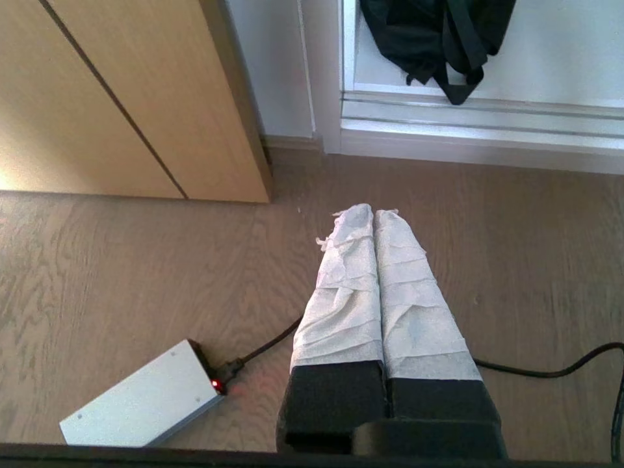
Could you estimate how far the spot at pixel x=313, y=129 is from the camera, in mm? Estimated at 761 mm.
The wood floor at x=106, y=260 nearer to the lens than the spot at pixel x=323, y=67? no
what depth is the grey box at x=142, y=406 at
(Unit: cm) Roughly 62 cm.
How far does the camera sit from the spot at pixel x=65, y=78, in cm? Approximately 52 cm.
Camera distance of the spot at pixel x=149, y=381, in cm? It's about 63 cm away.
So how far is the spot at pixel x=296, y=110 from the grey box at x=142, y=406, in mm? ~516 mm
